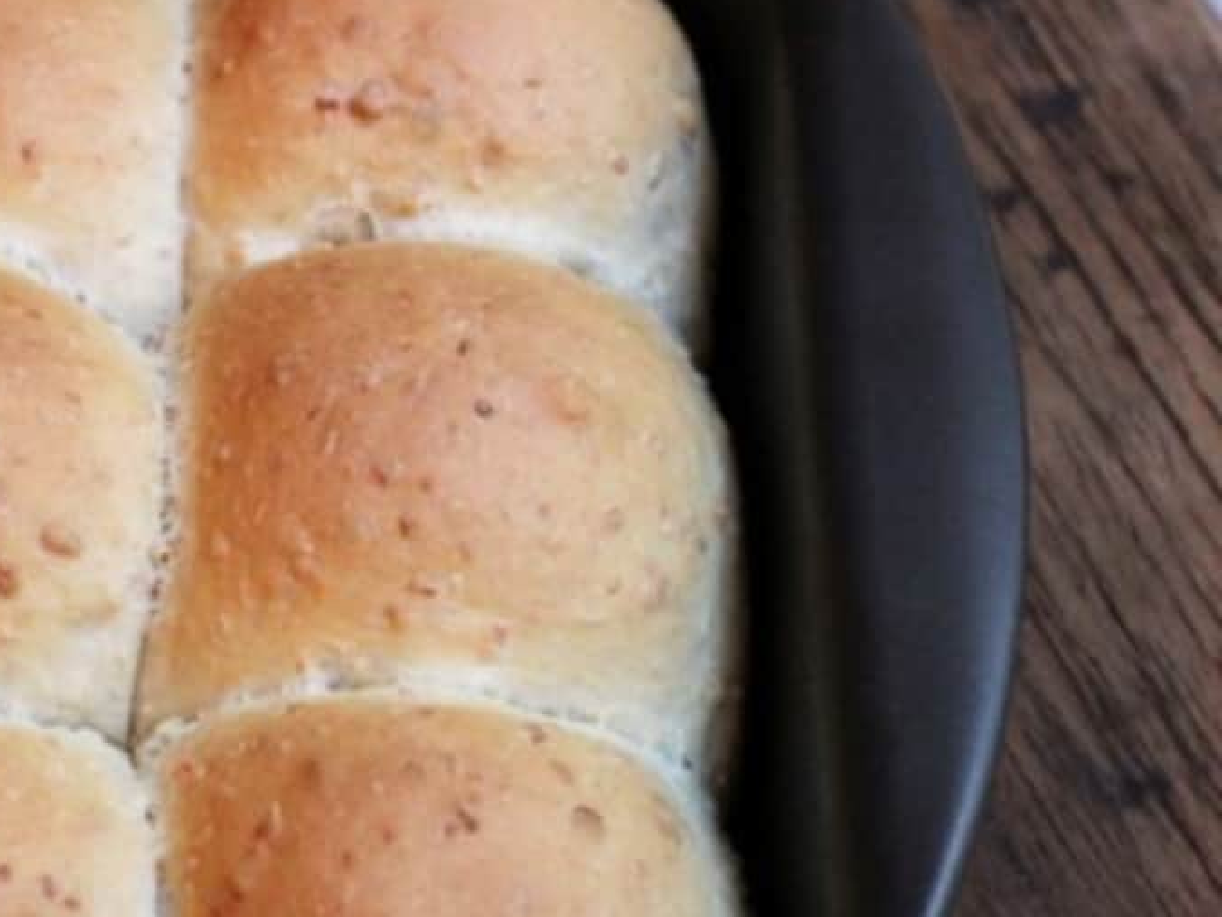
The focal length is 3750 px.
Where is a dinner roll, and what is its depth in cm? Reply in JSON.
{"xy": [449, 496], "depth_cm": 41.3}
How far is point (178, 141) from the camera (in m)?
0.46
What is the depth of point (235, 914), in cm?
40.0
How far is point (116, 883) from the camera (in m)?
0.41
